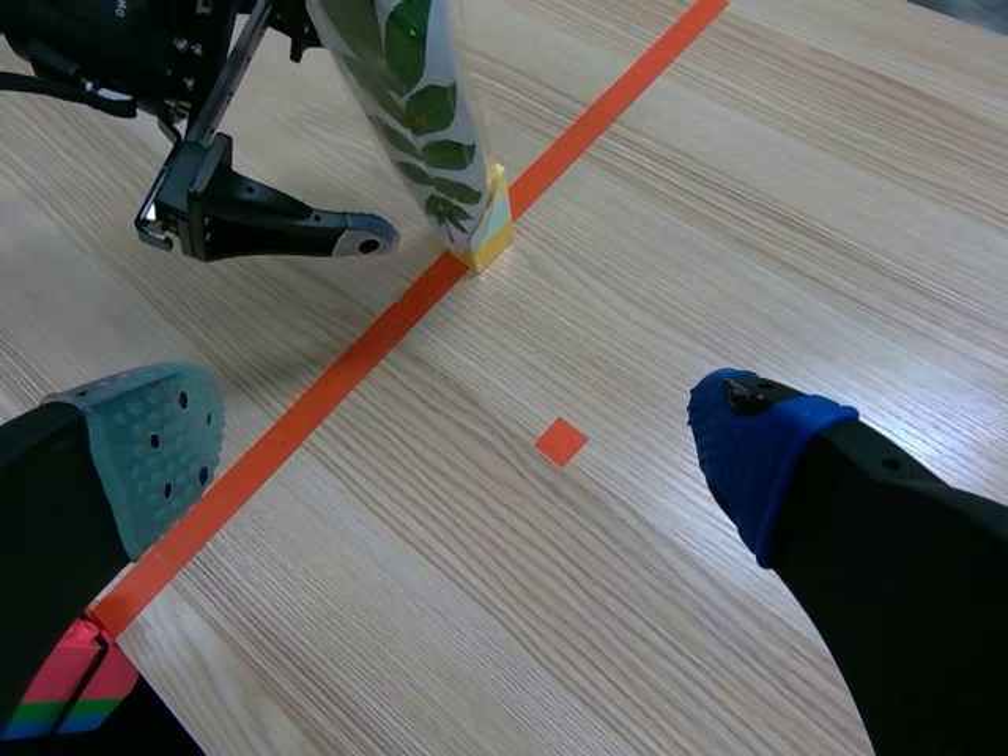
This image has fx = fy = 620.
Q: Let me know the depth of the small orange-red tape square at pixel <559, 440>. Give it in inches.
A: about 12.5 inches
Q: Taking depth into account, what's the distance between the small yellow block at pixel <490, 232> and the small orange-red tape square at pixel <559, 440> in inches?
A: about 4.7 inches
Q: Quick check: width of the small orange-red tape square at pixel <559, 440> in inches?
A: about 0.8 inches
